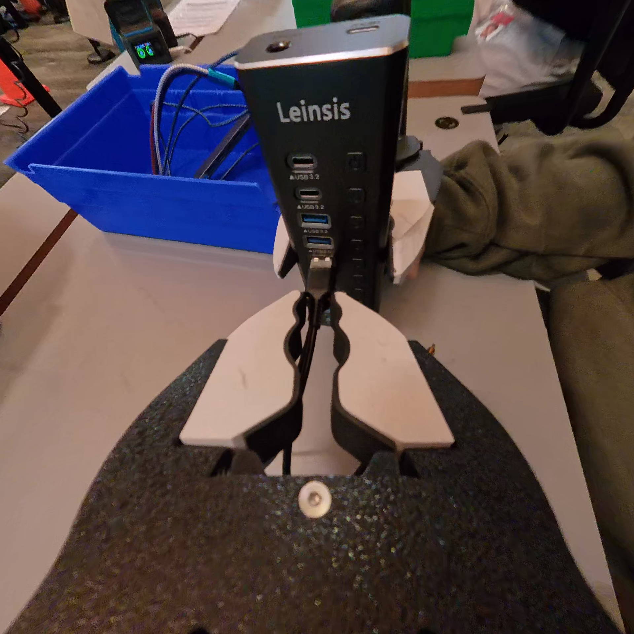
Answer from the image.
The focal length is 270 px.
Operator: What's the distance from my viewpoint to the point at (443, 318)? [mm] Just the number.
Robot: 258
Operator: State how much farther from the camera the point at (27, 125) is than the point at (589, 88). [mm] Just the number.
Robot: 1293
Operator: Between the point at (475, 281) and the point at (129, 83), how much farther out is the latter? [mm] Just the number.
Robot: 95
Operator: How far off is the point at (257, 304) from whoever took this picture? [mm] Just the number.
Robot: 286
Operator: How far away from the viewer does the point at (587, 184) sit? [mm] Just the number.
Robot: 229
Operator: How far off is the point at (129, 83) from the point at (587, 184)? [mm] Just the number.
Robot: 553
